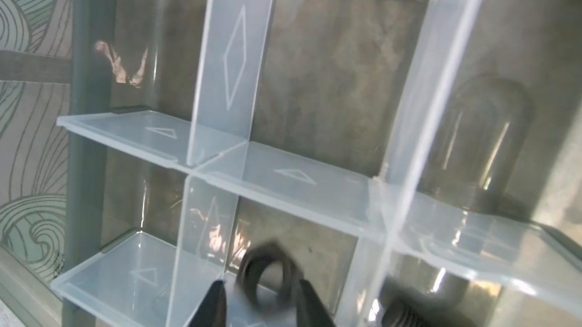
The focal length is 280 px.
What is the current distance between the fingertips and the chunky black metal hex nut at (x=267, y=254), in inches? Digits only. 2.1
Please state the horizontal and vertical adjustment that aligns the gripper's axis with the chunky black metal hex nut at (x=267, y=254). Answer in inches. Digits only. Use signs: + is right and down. (0.1, 1.3)
